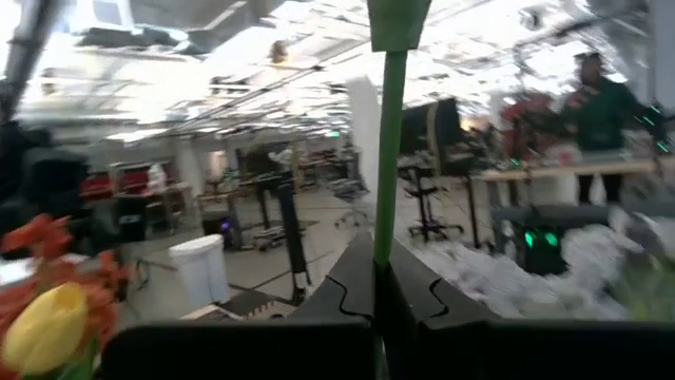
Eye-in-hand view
| the spot at pixel (x=196, y=125) camera distance (metres) | 4.93 |
| viewer distance to the spot at pixel (x=285, y=207) (metres) | 2.83 |
| the spot at pixel (x=205, y=165) range from camera (metres) | 5.05 |
| camera-to-spot at pixel (x=223, y=189) distance (metres) | 5.05 |
